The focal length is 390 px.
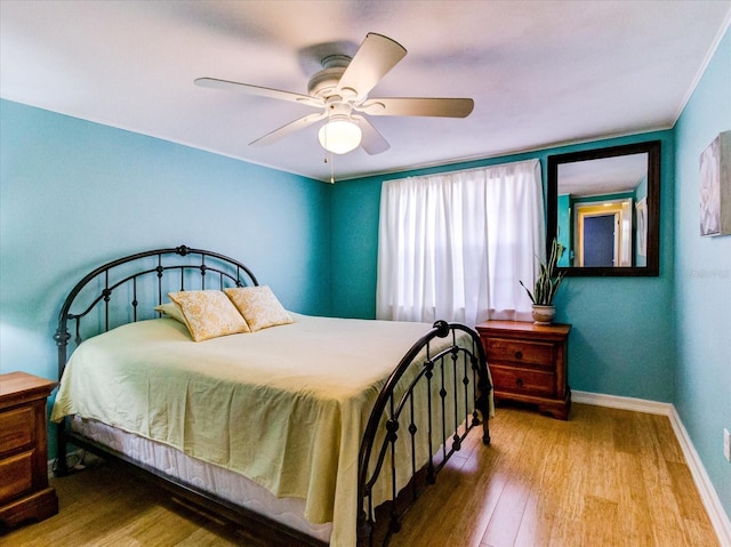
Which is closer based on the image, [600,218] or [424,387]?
[424,387]

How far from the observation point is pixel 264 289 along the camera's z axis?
3436 mm

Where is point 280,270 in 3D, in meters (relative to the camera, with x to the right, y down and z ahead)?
(-0.93, -0.04, 4.28)

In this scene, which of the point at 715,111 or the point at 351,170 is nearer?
the point at 715,111

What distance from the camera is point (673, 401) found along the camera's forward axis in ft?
10.3

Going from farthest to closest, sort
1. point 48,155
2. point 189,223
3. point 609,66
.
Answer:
point 189,223 > point 48,155 > point 609,66

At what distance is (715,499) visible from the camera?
192cm

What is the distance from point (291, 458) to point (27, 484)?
1581 millimetres

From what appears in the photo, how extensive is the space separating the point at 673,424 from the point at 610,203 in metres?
1.83

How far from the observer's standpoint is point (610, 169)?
3.42 metres

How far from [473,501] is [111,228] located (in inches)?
118

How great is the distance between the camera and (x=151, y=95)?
7.89 ft

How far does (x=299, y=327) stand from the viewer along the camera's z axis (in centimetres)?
312

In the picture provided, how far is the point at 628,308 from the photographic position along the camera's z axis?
132 inches

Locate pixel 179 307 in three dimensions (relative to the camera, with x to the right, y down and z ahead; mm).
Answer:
(-1302, 240, 2746)

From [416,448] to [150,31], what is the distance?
2.27 meters

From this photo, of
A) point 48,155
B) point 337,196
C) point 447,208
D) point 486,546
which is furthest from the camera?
point 337,196

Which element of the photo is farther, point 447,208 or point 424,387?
point 447,208

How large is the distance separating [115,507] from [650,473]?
3.10 m

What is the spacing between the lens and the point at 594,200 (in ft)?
11.4

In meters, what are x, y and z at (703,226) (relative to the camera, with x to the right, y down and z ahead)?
(1.82, -0.25, 2.11)

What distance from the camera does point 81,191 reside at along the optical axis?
8.83 ft

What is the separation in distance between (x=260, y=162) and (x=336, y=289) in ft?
5.98
